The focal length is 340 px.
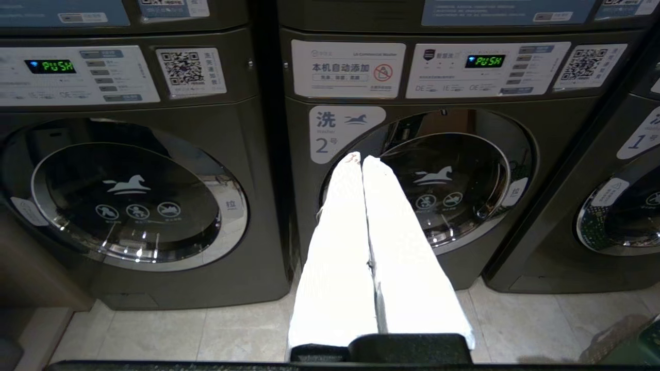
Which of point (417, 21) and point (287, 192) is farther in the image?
point (287, 192)

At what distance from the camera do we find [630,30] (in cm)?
58.5

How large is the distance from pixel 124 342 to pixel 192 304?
0.844 feet

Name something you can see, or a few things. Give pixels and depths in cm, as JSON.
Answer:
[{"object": "washer door", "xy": [448, 180], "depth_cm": 84.1}]

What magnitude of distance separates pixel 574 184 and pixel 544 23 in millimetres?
506

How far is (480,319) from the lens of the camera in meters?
1.233

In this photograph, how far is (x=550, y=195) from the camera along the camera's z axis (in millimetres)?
930

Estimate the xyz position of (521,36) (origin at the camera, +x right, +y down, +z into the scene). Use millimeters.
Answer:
(320, -252, 562)

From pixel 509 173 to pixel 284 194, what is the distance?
57.6cm

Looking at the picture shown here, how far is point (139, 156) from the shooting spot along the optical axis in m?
0.722

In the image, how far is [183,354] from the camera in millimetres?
1143

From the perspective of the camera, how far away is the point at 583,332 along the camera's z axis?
1.203m

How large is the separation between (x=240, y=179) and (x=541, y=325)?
1.188 metres

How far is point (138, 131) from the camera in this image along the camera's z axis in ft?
2.192

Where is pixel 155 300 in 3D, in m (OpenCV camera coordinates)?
(-0.607, 0.396, 1.179)

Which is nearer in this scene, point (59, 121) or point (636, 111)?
point (59, 121)

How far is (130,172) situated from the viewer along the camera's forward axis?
757 millimetres

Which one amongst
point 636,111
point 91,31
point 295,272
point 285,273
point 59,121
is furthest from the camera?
point 295,272
